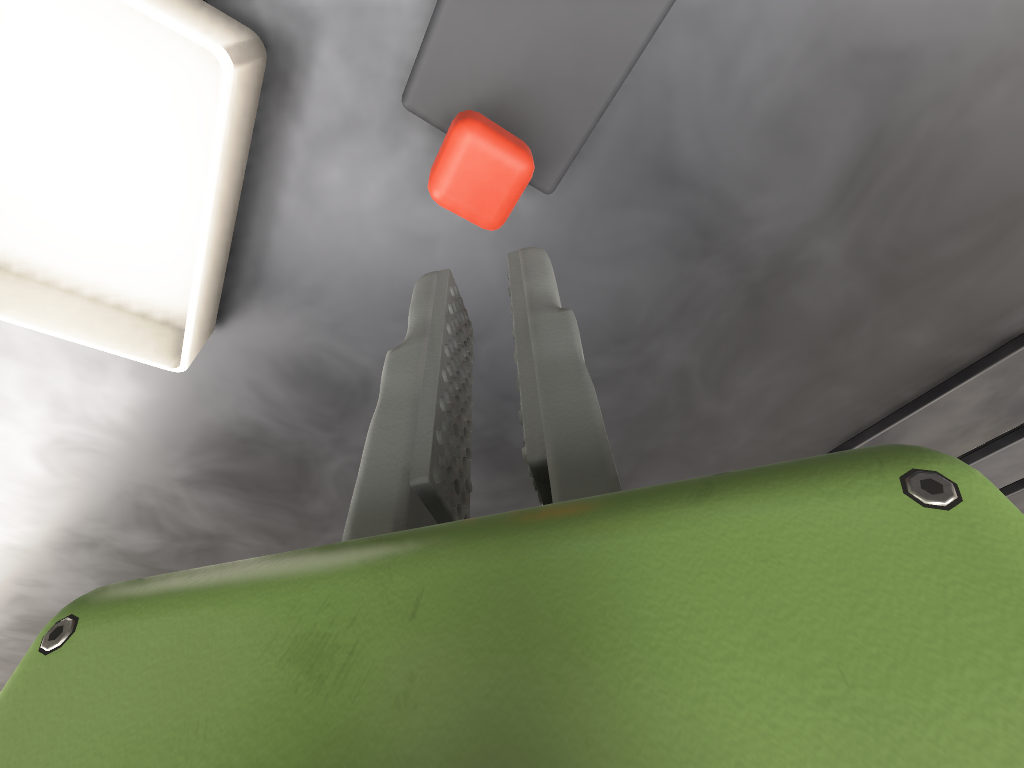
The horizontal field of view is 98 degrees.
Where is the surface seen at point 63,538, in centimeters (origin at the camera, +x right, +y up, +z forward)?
(-32.5, -11.2, 32.5)

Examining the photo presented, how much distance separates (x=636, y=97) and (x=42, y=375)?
301 millimetres

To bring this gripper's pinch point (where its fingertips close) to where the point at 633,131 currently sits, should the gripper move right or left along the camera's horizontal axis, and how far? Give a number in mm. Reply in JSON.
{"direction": "right", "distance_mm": 52}

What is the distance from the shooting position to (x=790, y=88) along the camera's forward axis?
15.8cm

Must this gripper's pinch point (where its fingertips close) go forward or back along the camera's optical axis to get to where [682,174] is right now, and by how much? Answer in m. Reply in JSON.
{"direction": "forward", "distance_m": 0.035}

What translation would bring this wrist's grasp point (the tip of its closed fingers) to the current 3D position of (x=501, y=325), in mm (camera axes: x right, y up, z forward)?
(2, -8, 79)

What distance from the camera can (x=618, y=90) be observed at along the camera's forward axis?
15.5cm

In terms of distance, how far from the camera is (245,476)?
11.39 inches

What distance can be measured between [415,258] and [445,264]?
0.042 ft

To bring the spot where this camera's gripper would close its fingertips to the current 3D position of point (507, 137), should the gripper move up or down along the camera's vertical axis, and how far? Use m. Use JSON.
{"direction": "up", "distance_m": 0.037}

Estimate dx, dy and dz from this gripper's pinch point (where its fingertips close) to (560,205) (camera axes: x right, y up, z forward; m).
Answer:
(0.027, 0.035, 0.040)

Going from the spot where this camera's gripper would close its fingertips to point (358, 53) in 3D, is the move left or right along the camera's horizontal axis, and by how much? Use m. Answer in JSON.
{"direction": "left", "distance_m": 0.042}

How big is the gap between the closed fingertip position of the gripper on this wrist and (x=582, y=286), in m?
0.078

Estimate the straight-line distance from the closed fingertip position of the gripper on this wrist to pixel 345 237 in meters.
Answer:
0.079

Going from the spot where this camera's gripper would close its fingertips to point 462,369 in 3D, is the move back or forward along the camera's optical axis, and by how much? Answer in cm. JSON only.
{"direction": "back", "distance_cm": 3.1}

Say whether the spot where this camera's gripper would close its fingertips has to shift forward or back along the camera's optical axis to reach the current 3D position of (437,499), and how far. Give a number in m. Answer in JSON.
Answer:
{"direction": "back", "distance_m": 0.065}

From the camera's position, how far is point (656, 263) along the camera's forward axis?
0.663 feet

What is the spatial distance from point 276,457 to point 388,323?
130 millimetres

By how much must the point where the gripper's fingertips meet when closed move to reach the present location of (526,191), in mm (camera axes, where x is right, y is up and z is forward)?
(13, 39, 35)

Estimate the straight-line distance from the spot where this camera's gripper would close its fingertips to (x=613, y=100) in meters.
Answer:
0.077
